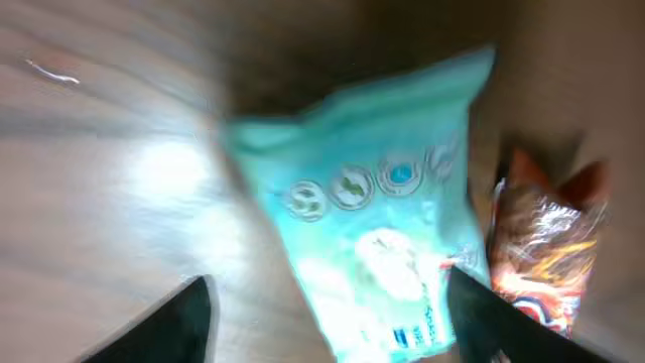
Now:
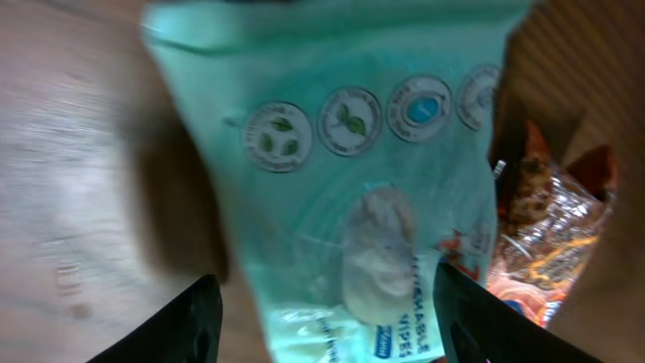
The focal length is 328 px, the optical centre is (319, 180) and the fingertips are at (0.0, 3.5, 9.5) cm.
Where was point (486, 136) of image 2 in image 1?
[455, 181]
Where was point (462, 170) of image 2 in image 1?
[440, 211]
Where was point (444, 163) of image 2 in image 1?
[426, 207]
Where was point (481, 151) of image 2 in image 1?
[455, 195]
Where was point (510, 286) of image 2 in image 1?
[524, 286]
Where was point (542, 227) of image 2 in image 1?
[537, 237]
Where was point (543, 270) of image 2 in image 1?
[551, 271]
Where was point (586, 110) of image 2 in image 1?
[585, 132]
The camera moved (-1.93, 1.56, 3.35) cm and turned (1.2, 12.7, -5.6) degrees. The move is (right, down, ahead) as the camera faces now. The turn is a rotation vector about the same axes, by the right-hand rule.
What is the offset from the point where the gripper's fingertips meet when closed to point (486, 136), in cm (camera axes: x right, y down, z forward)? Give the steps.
Same point in image 1: (455, 181)
Lens distortion: small
Without the rotation = (455, 181) rotated by (-1.2, -12.7, 5.6) degrees = (375, 197)
Shift in x = 375 - 486 = -111 px
Pixels from centre = 375 - 319 = 56 px
Depth = (focal length * move right - pixels from centre * move ahead) / shift = (328 * (-1.93) - 56 * 3.35) / (-111) = (-633.04 - 187.6) / (-111) = -820.64 / (-111) = 7.4 cm
Right of the camera = (x - centre x) * depth / focal length = (486 - 319) * 7.4 / 328 = 3.8 cm
Down from the camera = (y - centre y) * depth / focal length = (136 - 180) * 7.4 / 328 = -1.0 cm
Offset = (right, down, depth) - fingertips = (3.8, -1.0, 7.4) - (0.0, 3.5, 9.5) = (3.8, -4.5, -2.1) cm
Between the fingers? no
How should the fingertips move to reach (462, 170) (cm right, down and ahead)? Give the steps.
Same point in image 1: (440, 211)
Lens distortion: small
Without the rotation = (440, 211) rotated by (-1.2, -12.7, 5.6) degrees = (359, 224)
Shift in x = 359 - 462 = -103 px
Pixels from centre = 359 - 319 = 40 px
Depth = (focal length * move right - pixels from centre * move ahead) / shift = (328 * (-1.93) - 40 * 3.35) / (-103) = (-633.04 - 134) / (-103) = -767.04 / (-103) = 7.4 cm
Right of the camera = (x - centre x) * depth / focal length = (462 - 319) * 7.4 / 328 = 3.2 cm
Down from the camera = (y - centre y) * depth / focal length = (170 - 180) * 7.4 / 328 = -0.2 cm
Offset = (right, down, depth) - fingertips = (3.2, -0.2, 7.4) - (0.0, 3.5, 9.5) = (3.2, -3.7, -2.1) cm
Between the fingers? no
